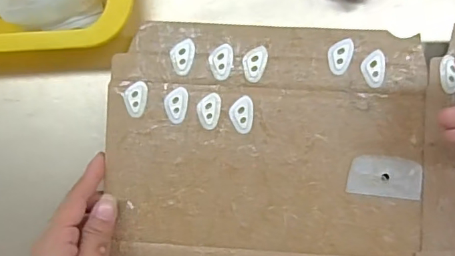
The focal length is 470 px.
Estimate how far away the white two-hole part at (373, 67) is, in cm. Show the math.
Edge pixels: (376, 49), (376, 88)
Physical size ≈ 2.7 cm
Size in pixels = 88 - 49 = 39 px
Depth = focal length × physical size / size in pixels = 470 × 2.7 / 39 = 32.5 cm
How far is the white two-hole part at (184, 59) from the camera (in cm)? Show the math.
Edge pixels: (184, 39), (184, 76)
Physical size ≈ 2.7 cm
Size in pixels = 76 - 39 = 37 px
Depth = focal length × physical size / size in pixels = 470 × 2.7 / 37 = 34.3 cm
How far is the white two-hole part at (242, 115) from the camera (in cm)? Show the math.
Edge pixels: (244, 95), (244, 134)
Physical size ≈ 2.8 cm
Size in pixels = 134 - 95 = 39 px
Depth = focal length × physical size / size in pixels = 470 × 2.8 / 39 = 33.7 cm
